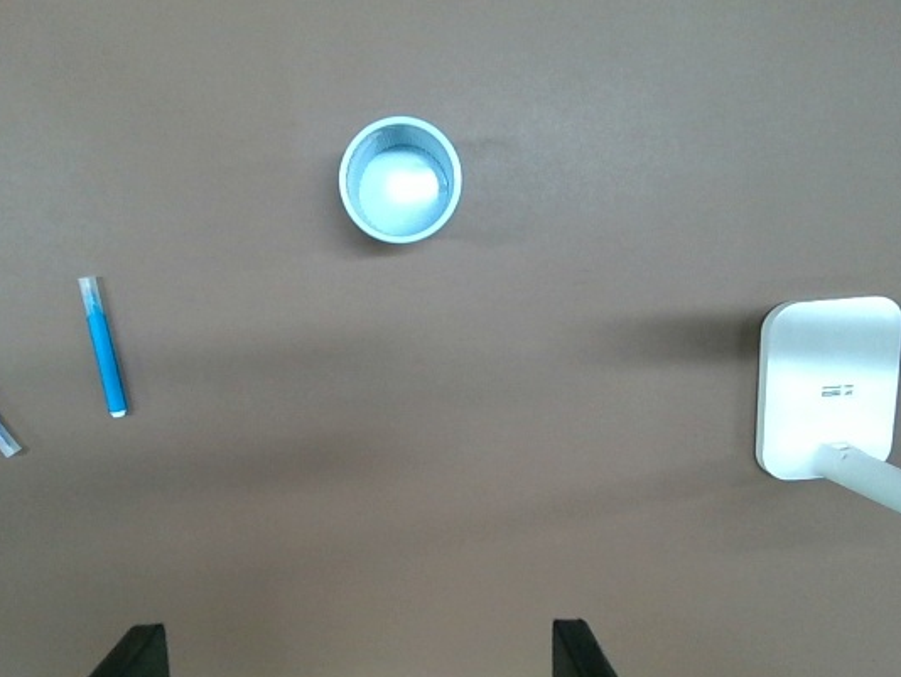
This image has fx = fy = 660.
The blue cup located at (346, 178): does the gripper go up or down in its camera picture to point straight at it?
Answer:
up
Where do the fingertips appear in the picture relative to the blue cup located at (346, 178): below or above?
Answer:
below
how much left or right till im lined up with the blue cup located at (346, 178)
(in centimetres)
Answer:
2.8 cm left
